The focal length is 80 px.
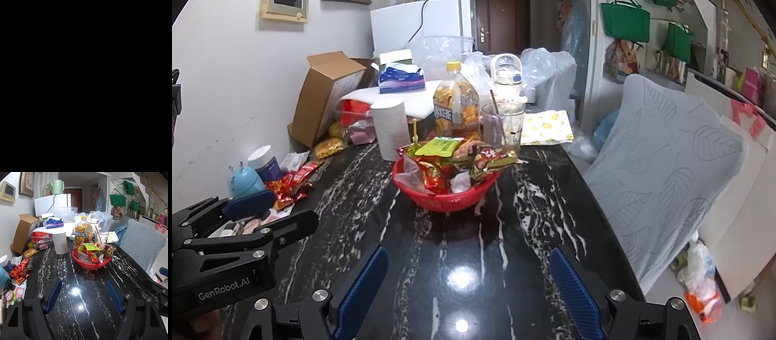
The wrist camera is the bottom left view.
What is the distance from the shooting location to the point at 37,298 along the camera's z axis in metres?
0.066

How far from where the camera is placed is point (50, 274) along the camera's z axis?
329 mm

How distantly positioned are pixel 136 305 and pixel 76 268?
319 millimetres

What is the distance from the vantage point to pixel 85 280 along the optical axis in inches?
12.17

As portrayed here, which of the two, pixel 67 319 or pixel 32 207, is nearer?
pixel 67 319

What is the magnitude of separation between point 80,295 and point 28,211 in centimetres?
110.3

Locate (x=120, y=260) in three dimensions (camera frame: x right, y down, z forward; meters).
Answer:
(0.205, 0.022, 0.415)

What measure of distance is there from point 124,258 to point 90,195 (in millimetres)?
3369

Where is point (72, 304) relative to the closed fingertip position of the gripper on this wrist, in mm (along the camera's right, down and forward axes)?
(-37, 121, 95)

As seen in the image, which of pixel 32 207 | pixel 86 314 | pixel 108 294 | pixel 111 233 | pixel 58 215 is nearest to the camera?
pixel 86 314

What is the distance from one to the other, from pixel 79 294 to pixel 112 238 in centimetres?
46.3

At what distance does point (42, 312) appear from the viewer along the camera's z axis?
0.050 meters

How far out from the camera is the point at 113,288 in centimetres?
9.0

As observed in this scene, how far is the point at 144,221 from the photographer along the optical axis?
1188 millimetres

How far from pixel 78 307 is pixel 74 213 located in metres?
0.748

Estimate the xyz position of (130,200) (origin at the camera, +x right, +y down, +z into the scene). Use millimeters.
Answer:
(1409, -1699, 1669)

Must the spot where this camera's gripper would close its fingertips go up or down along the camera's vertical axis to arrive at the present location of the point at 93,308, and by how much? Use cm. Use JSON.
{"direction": "down", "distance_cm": 12.8}

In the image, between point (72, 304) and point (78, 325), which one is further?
point (72, 304)

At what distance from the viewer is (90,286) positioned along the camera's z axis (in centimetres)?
28.5

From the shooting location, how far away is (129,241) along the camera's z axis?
66.6 centimetres

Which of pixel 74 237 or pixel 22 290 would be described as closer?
pixel 22 290

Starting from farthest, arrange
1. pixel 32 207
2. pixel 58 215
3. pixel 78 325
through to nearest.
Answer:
pixel 32 207 → pixel 58 215 → pixel 78 325

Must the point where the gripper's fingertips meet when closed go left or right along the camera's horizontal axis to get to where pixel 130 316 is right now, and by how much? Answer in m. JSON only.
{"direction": "right", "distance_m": 0.041}

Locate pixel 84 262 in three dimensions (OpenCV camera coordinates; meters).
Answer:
(0.000, 0.025, 0.311)

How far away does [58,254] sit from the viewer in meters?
0.452

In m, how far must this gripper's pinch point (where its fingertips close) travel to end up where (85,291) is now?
0.165

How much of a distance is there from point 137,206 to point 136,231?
6.822ft
